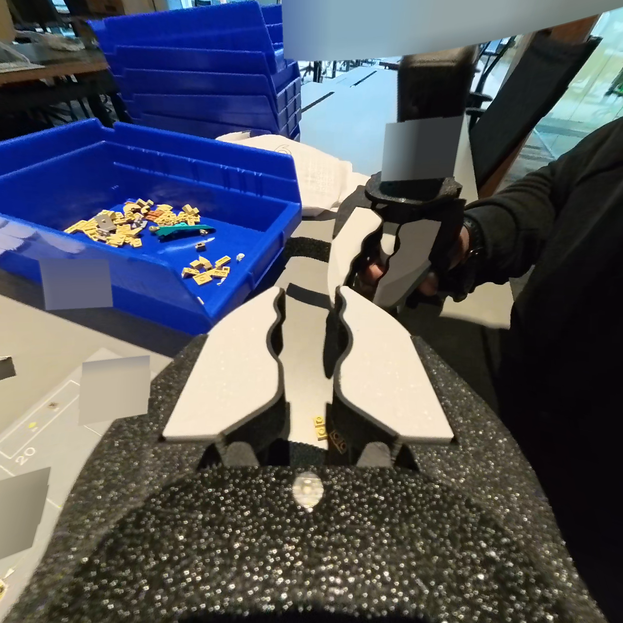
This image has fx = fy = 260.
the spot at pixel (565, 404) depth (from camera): 19.2 centimeters
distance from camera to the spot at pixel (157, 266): 16.5 centimeters
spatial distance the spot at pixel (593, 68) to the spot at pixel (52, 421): 577.0 centimeters
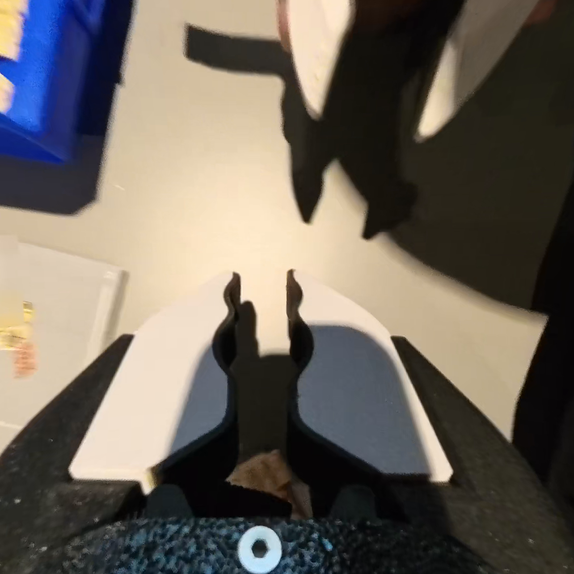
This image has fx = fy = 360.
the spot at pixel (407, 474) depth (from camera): 6.2 centimeters
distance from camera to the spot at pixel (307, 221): 19.7 centimeters
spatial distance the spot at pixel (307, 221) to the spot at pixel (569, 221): 14.1 centimeters
